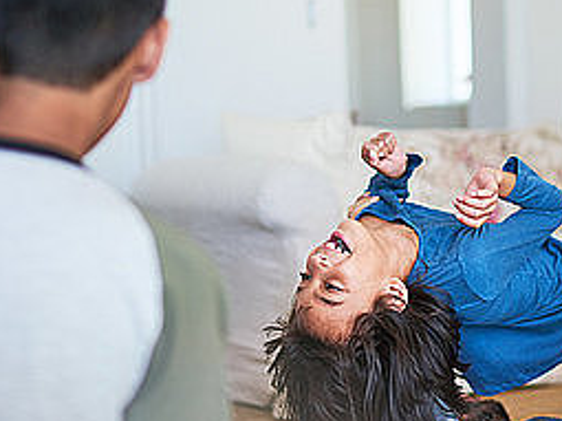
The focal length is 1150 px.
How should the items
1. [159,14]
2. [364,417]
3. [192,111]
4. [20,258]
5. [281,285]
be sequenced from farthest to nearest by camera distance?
[192,111] → [281,285] → [364,417] → [159,14] → [20,258]

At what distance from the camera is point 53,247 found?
508 millimetres

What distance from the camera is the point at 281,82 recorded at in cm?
480

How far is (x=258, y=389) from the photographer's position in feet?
9.95

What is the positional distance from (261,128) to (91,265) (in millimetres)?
3224

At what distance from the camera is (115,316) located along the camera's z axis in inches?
20.5

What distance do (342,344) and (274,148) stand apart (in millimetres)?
2241

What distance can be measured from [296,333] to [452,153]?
2516 mm

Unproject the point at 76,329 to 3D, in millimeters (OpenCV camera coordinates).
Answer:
(-89, 52, 515)

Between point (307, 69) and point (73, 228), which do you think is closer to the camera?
point (73, 228)

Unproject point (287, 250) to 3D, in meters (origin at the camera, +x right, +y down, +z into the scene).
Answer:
(0.02, 0.10, 2.88)

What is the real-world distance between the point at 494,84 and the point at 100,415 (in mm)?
5068

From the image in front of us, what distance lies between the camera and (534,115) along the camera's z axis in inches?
213

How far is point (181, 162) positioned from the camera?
344 centimetres

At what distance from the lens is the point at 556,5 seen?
5459 millimetres

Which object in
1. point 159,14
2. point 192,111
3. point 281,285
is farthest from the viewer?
point 192,111

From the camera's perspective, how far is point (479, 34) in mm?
5494

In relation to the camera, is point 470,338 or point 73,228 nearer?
point 73,228

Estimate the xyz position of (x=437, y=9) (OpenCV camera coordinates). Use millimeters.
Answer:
(996, -1279, 7292)

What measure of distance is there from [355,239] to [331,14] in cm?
352

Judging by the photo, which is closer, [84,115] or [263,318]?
[84,115]

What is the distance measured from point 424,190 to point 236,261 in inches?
26.1

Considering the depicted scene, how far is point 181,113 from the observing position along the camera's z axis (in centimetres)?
454
